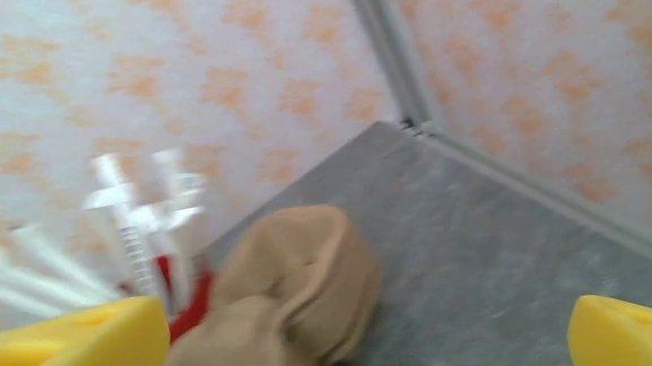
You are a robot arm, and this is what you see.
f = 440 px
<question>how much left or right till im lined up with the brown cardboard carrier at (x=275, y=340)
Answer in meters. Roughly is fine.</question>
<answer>Looks like 0.06 m left.</answer>
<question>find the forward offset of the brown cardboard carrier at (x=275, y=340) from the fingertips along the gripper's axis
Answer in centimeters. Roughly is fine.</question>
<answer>Approx. 12 cm.</answer>
